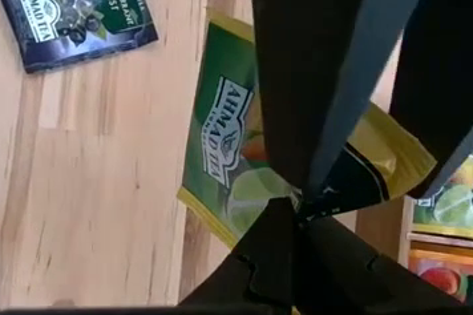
Q1. In a list sorted by decreasing x-coordinate, would an object exactly at the image centre come before or after the dark blue tea packet at (79, 15)?
A1. before

Q2. Which way, right or left, is the correct direction to pan the camera to centre the dark blue tea packet at (79, 15)?
A2. left

